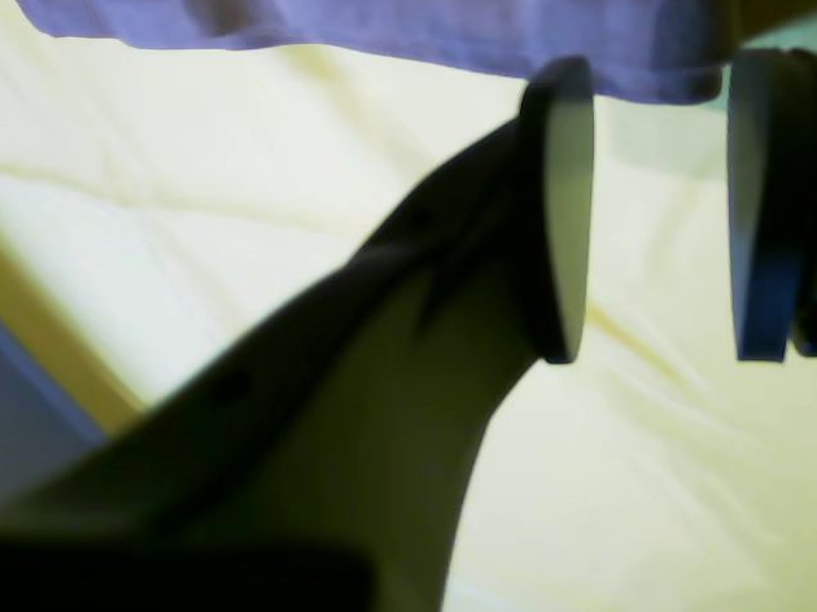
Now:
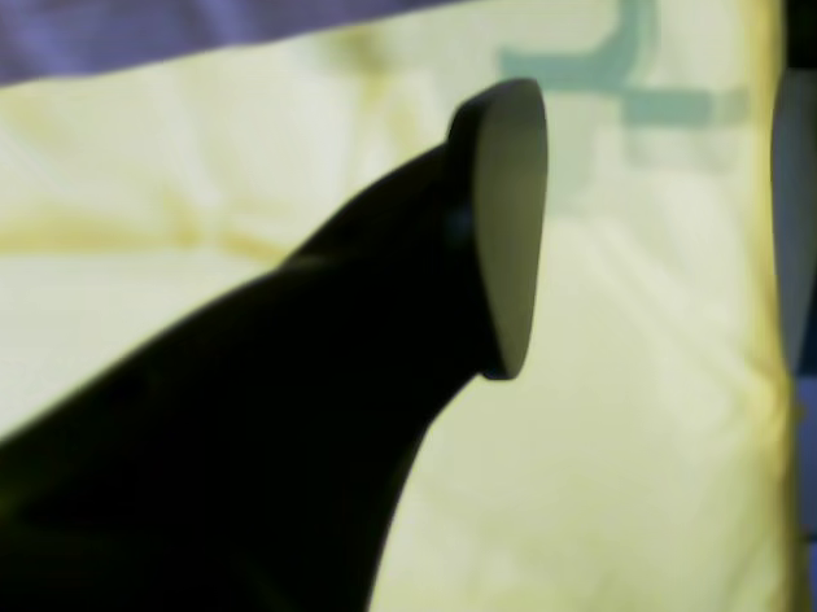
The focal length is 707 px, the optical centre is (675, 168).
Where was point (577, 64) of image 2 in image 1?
out of view
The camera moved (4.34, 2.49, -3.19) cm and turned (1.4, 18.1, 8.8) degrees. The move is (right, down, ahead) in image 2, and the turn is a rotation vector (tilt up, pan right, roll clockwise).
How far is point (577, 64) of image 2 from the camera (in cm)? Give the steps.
In image 1: out of view, so can't triangulate
Depth by eye: about 19.6 cm
